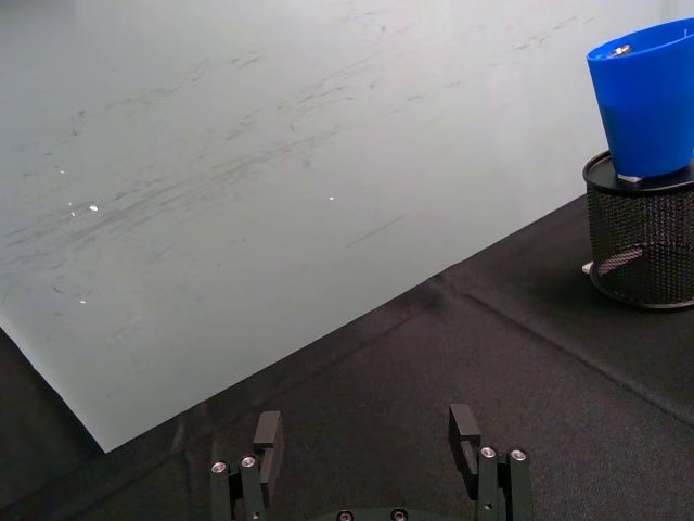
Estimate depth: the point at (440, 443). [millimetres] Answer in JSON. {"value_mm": 280}
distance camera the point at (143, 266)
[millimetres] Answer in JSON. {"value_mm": 645}
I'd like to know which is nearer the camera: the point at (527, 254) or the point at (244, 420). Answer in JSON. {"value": "point at (244, 420)"}
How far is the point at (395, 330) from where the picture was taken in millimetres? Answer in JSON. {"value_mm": 403}
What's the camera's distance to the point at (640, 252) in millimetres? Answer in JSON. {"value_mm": 294}
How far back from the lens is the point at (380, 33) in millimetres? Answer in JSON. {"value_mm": 662}
